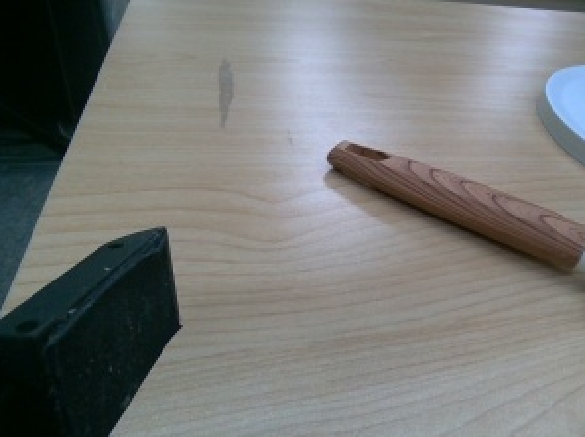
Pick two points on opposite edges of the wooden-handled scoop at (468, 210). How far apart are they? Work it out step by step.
Physical span ≈ 2.0 cm
Edges: (461, 227), (479, 184)
Apparent span = √((479 - 461)² + (227 - 184)²) = 47 px
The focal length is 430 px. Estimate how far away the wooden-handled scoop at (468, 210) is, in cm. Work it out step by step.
Distance from the camera = focal length · physical span / apparent span = 430 · 2.0 / 47 = 18.3 cm
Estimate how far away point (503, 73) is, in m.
0.34
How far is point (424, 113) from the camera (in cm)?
27.0
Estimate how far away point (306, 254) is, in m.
0.17
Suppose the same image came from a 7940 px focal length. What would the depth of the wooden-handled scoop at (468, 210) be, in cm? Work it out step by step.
Distance from the camera = focal length · physical span / apparent span = 7940 · 2.0 / 47 = 337.9 cm
